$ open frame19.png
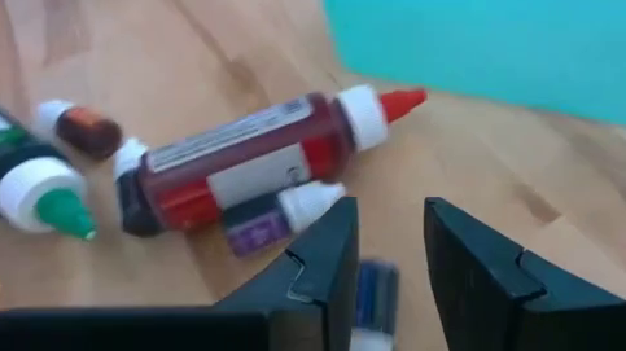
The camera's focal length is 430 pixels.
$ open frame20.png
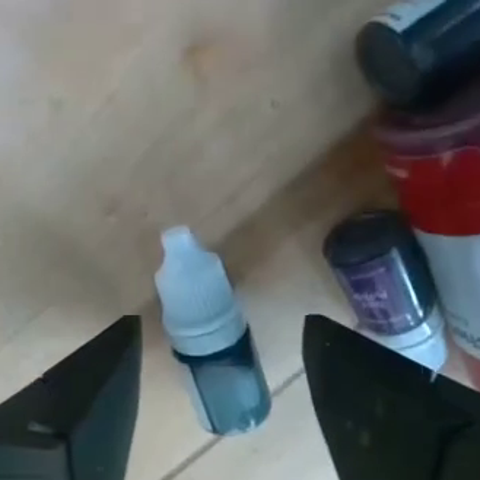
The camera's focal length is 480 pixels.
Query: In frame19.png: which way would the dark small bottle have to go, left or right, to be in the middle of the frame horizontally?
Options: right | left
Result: right
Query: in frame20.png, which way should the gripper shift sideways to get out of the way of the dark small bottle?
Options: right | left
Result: left
